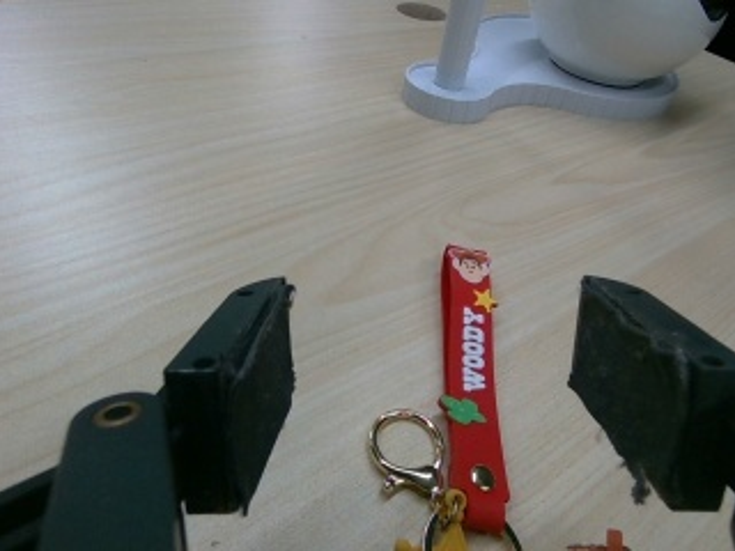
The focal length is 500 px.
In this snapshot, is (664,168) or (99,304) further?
(664,168)

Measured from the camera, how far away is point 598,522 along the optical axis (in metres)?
0.142

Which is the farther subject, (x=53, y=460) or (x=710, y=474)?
(x=53, y=460)

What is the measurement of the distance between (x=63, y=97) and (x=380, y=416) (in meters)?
0.248

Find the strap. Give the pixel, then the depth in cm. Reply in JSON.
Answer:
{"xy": [469, 389], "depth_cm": 16.3}

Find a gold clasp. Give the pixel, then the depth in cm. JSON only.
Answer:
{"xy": [412, 441], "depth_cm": 15.3}

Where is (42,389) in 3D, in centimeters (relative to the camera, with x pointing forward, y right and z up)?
(15.4, -9.7, -3.4)

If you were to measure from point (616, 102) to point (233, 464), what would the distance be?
14.02 inches

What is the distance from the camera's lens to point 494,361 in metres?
0.180

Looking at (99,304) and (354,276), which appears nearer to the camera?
(99,304)

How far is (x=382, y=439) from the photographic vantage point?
0.503ft

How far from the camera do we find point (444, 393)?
0.166m

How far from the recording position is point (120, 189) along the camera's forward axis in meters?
0.225

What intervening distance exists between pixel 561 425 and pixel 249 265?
0.130 meters

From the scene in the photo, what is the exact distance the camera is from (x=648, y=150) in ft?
1.033

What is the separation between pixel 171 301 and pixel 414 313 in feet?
0.293

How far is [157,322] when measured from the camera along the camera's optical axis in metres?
0.176

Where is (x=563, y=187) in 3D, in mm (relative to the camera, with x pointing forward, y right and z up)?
(270, 109, 49)

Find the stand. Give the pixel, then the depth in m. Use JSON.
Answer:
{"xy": [534, 86], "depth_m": 0.331}

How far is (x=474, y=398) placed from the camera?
16.0 centimetres
